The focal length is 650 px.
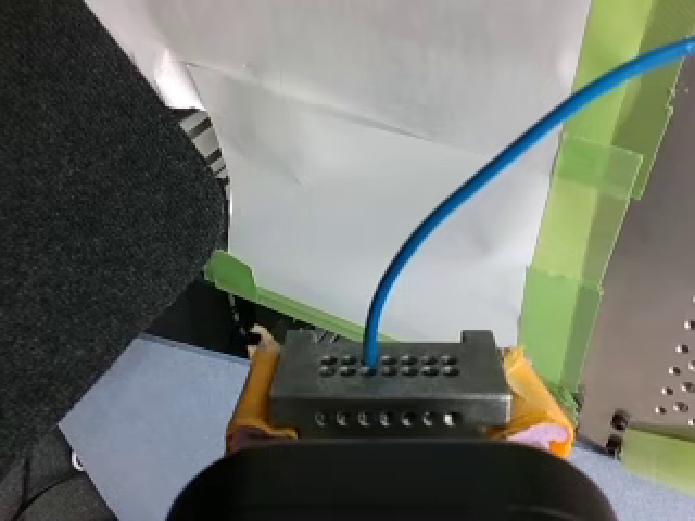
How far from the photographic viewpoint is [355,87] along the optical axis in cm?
37.9

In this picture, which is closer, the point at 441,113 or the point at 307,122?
the point at 441,113

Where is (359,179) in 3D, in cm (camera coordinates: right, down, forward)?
(0.8, -5.3, 42.4)

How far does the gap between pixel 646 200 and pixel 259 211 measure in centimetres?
29.8

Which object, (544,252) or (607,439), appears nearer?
(544,252)

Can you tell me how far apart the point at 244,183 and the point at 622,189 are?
0.29 m

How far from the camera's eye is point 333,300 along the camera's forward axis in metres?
0.53

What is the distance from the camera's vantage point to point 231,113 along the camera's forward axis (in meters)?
0.47

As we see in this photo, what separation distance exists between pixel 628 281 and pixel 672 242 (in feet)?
0.12

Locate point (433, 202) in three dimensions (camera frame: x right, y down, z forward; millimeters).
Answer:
(52, -35, 394)

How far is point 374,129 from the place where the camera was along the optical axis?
388 millimetres

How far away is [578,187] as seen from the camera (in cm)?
32.7

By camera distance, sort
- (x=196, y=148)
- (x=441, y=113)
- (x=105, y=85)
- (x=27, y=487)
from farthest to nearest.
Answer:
1. (x=27, y=487)
2. (x=196, y=148)
3. (x=105, y=85)
4. (x=441, y=113)

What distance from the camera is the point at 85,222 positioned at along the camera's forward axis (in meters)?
0.46

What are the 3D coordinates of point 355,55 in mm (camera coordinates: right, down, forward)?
(4, -113, 365)

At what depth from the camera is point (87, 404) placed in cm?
67.4

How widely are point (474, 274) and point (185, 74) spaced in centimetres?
25.0

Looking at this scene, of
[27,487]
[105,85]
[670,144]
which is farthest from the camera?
[27,487]

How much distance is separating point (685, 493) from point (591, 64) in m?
0.32

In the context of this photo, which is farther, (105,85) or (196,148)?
(196,148)

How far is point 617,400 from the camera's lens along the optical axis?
0.41 m

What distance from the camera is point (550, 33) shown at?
287 mm

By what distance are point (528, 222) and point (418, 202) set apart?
0.07 meters
